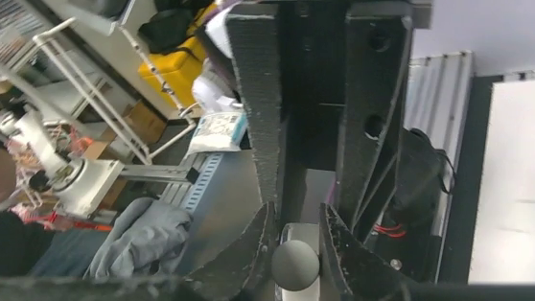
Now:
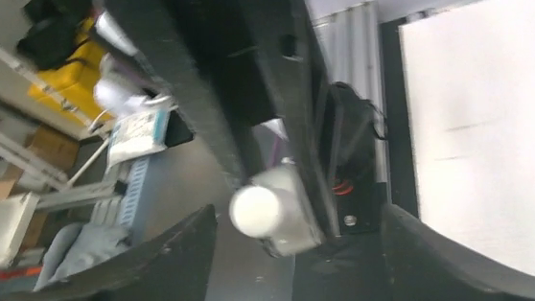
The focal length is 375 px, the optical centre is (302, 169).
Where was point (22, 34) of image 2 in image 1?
[147, 18]
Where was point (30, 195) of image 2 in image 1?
[118, 162]
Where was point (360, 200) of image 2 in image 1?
[410, 248]
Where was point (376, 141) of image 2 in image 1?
[440, 193]
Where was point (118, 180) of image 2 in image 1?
[192, 168]
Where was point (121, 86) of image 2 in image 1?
[216, 85]
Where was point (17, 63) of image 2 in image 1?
[135, 44]
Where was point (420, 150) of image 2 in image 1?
[484, 213]
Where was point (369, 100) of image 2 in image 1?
[444, 150]
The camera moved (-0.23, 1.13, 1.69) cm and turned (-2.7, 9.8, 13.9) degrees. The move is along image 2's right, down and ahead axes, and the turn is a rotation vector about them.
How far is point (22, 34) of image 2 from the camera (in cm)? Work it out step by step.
Same point in image 1: (147, 18)
Lens distortion: small
Corrected for the turn = (147, 18) rotated by (2.7, -9.8, -13.9) degrees = (22, 36)
Disparity in y = 36 - 34 = 2 px, too small to triangulate
Depth ≈ 210.0 cm
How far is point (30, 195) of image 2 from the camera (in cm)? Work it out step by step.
Same point in image 1: (118, 162)
Lens distortion: small
Corrected for the turn = (118, 162) rotated by (2.7, -9.8, -13.9) degrees = (33, 200)
Disparity in y = 200 - 195 = 5 px, too small to triangulate
Depth ≈ 79.3 cm
